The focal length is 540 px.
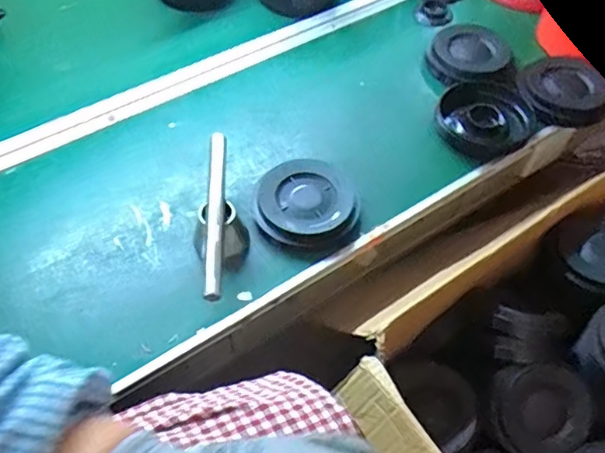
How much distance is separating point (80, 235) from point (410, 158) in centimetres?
42.2

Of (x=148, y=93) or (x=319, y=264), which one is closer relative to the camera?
(x=319, y=264)

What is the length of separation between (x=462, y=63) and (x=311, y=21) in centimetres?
23.9

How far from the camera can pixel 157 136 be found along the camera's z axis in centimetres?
70.5

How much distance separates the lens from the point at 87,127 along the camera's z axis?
70.7 cm

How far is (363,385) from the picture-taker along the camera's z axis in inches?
22.46

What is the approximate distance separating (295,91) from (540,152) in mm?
380

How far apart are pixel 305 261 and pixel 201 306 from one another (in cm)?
12.3

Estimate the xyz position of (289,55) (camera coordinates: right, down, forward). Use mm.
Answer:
(-19, -253, 805)

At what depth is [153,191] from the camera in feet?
2.15

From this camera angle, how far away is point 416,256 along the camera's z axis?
834 millimetres

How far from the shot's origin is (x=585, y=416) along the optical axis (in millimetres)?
636

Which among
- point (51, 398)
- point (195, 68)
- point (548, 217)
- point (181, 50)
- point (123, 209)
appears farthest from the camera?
point (181, 50)

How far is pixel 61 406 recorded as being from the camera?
0.872ft

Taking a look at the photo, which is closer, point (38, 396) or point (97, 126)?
point (38, 396)

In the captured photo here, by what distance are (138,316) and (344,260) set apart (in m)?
0.23

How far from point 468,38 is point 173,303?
57.9 centimetres

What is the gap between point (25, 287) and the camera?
56.9cm

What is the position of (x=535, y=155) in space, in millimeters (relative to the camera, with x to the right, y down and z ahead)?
(349, -106, 824)

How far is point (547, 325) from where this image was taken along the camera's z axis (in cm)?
65.2

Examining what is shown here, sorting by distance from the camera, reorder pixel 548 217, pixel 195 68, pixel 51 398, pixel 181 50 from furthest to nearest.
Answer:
pixel 181 50
pixel 195 68
pixel 548 217
pixel 51 398

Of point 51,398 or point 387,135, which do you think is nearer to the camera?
point 51,398

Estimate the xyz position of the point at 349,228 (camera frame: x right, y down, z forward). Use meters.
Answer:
(0.053, 0.002, 0.612)
